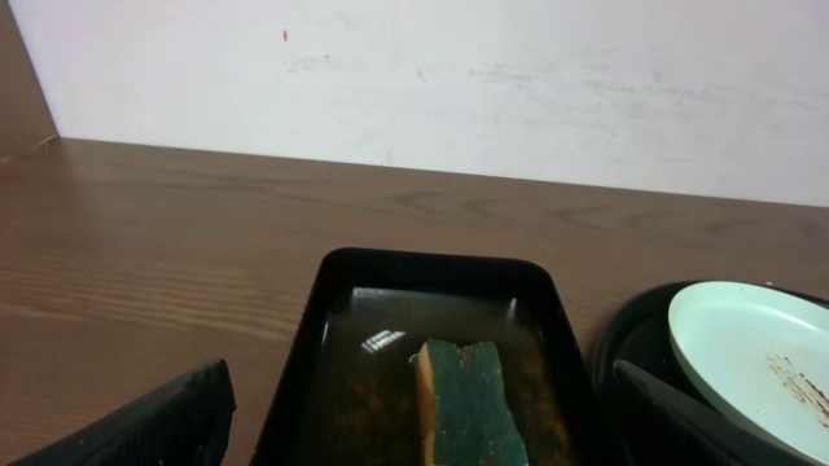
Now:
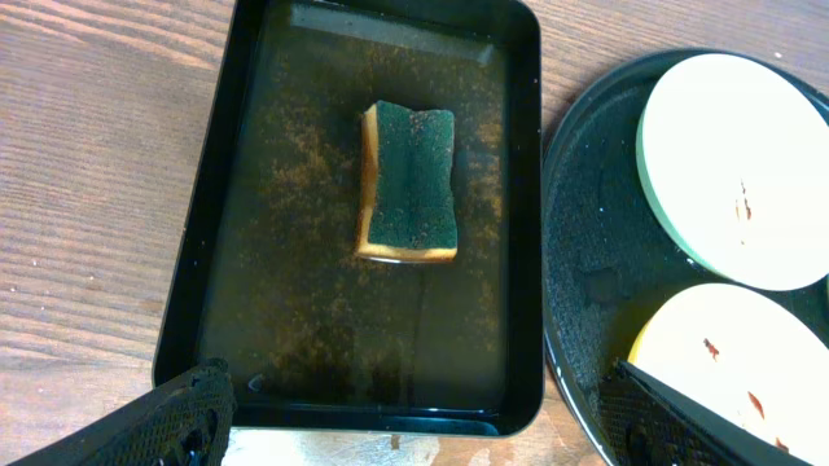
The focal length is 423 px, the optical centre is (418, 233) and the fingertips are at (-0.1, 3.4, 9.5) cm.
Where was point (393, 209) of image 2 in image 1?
[455, 430]
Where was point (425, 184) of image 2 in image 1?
[482, 405]
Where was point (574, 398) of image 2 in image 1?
out of view
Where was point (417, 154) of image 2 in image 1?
[469, 381]
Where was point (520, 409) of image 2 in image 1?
out of view
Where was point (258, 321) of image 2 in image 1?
out of view
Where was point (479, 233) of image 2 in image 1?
[550, 462]
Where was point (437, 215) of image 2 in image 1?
[500, 432]
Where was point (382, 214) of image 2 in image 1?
[445, 433]
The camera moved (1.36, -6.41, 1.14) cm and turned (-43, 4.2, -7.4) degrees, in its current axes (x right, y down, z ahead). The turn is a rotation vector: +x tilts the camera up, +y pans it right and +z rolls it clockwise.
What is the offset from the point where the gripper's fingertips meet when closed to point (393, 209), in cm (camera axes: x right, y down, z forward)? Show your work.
Same point in image 1: (455, 430)
Lens distortion: small
With the camera's turn undone = (455, 430) rotated by (43, -4.2, 7.4) degrees = (418, 97)
Disparity in y = 97 - 209 = -112 px
Pixels from centre = 97 - 233 = -136 px
Depth = (focal length × move down - pixels from centre × move ahead) / disparity = (423 × (-6.41) - (-136) × 1.14) / (-112) = (-2711.43 - (-155.04)) / (-112) = -2556.39 / (-112) = 22.8 cm
Right of the camera = (x - centre x) × depth / focal length = (393 - 418) × 22.8 / 423 = -1.3 cm
Down from the camera = (y - centre y) × depth / focal length = (209 - 233) × 22.8 / 423 = -1.3 cm
From the fingertips = (right, down, depth) - fingertips = (-1.3, -1.3, 22.8) - (-0.1, 3.4, 9.5) = (-1.2, -4.7, 13.3) cm
Is that point where the fingertips would close? no
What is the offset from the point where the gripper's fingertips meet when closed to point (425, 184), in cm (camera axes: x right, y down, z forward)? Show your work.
Same point in image 1: (482, 405)
Lens distortion: small
With the camera's turn undone = (482, 405) rotated by (43, -4.2, 7.4) degrees = (448, 77)
Disparity in y = 77 - 184 = -107 px
Pixels from centre = 77 - 233 = -156 px
Depth = (focal length × move down - pixels from centre × move ahead) / disparity = (423 × (-6.41) - (-156) × 1.14) / (-107) = (-2711.43 - (-177.84)) / (-107) = -2533.59 / (-107) = 23.7 cm
Right of the camera = (x - centre x) × depth / focal length = (425 - 418) × 23.7 / 423 = 0.4 cm
Down from the camera = (y - centre y) × depth / focal length = (184 - 233) × 23.7 / 423 = -2.7 cm
From the fingertips = (right, down, depth) - fingertips = (0.4, -2.7, 23.7) - (-0.1, 3.4, 9.5) = (0.5, -6.1, 14.2) cm
Is that point where the fingertips would close? no
